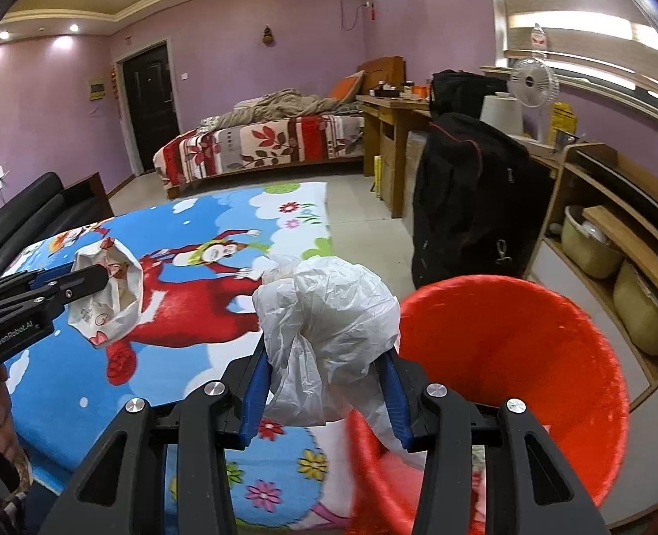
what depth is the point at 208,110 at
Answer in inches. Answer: 117.8 inches
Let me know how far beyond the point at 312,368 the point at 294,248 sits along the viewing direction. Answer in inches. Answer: 10.9 inches
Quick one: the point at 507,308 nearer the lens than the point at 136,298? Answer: no
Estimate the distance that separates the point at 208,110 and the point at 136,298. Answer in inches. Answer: 152.4 inches
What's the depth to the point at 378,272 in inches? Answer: 50.1 inches
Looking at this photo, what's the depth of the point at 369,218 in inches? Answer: 65.9 inches
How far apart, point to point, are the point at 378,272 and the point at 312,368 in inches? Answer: 47.2 inches
